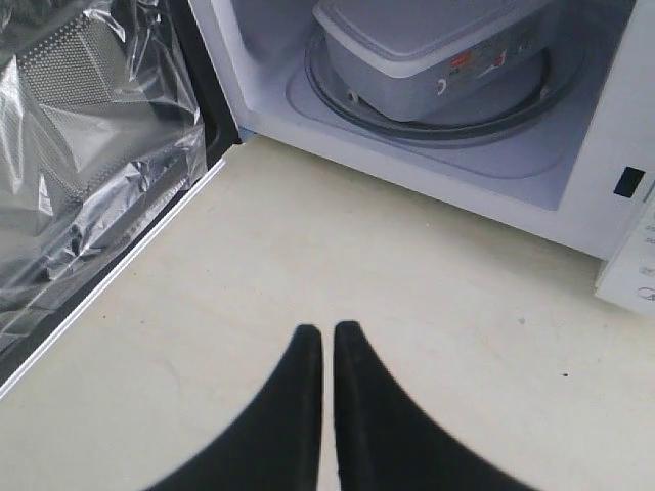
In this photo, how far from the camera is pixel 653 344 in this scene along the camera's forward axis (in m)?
0.343

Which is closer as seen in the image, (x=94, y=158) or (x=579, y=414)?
(x=579, y=414)

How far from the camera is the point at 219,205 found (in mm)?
472

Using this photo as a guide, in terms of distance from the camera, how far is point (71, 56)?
0.326m

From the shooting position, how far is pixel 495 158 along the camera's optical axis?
394mm

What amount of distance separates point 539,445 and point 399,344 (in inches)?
4.20

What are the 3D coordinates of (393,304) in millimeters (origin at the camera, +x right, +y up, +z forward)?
(52, -62, 387)

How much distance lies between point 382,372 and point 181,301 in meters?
0.350

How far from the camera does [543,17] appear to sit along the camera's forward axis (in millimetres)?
397

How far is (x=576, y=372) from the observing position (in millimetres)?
338

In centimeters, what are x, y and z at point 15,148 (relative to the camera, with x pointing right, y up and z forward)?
(-19.3, 4.7, 31.8)

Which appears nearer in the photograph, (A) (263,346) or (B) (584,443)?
(B) (584,443)

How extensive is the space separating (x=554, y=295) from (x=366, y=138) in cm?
18.8

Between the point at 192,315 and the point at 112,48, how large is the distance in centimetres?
20.6

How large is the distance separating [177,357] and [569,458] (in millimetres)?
275

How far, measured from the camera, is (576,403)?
327mm

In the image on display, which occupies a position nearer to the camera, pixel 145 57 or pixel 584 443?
pixel 584 443

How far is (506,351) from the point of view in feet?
1.159

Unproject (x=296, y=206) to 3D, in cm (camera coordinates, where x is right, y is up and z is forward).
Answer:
(-2.7, 1.6, 45.9)

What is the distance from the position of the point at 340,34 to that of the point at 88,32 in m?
0.182

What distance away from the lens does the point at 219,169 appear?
47.8 cm
